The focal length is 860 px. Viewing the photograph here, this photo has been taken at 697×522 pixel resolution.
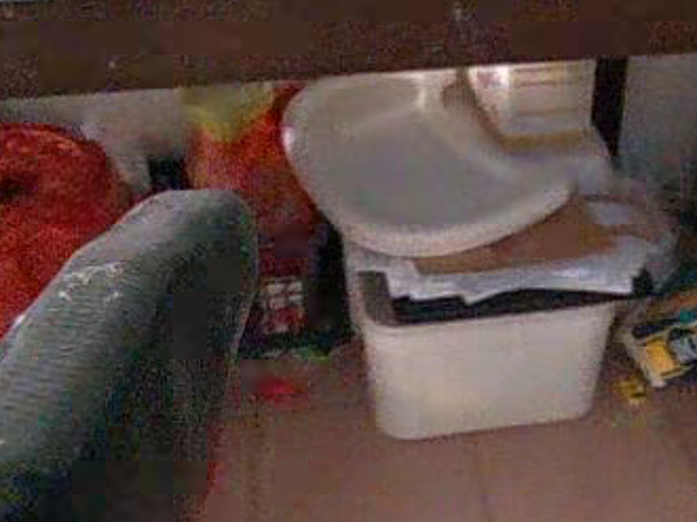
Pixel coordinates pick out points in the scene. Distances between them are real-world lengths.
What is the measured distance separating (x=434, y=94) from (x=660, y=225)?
0.398 metres

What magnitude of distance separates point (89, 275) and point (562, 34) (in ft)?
1.873

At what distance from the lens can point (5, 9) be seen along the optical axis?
54.5 centimetres

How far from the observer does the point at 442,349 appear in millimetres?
1031

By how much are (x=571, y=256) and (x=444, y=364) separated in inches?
7.92

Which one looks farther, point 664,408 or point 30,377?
point 664,408

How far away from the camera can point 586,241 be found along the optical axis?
102.2 centimetres

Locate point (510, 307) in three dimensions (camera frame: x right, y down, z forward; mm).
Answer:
(190, 54, 1001)

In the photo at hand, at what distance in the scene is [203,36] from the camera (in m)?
0.567

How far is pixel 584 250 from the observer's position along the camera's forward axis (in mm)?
1011

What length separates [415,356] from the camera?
1.038 m

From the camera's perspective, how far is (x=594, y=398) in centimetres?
117.6

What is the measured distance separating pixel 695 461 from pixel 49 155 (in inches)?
33.09

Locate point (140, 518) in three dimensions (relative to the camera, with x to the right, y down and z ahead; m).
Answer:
(-0.016, 0.020, 0.072)

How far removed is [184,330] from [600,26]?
575 millimetres

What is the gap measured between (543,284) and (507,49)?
45.4 centimetres

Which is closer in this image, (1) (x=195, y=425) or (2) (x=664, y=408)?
(1) (x=195, y=425)

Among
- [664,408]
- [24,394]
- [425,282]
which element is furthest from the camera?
[664,408]

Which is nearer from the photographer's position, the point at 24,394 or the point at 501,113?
the point at 24,394

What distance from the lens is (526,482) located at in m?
1.073

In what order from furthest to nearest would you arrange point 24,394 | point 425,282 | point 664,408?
point 664,408 → point 425,282 → point 24,394

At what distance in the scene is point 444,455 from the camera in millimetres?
1127

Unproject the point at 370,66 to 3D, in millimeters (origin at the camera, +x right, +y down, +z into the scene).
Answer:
(16, -137, 597)
